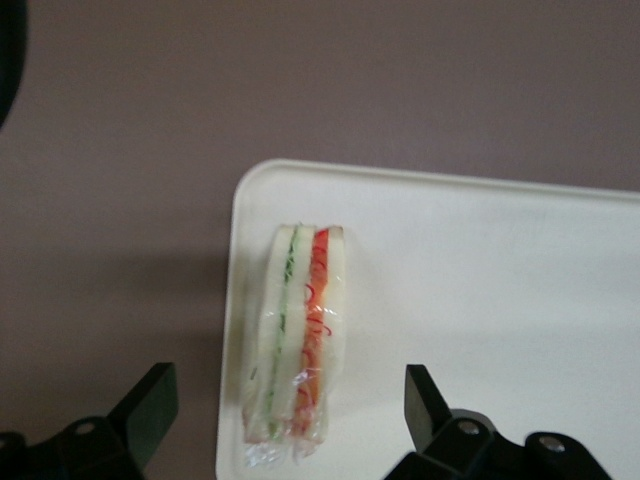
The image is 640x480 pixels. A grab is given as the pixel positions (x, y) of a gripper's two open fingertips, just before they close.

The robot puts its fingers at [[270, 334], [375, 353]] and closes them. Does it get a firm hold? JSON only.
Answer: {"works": false, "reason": "finger_hits_object"}

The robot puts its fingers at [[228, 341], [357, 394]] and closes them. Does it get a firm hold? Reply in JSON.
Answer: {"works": true}

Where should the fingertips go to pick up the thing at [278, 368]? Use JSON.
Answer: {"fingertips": [[240, 354], [349, 368]]}

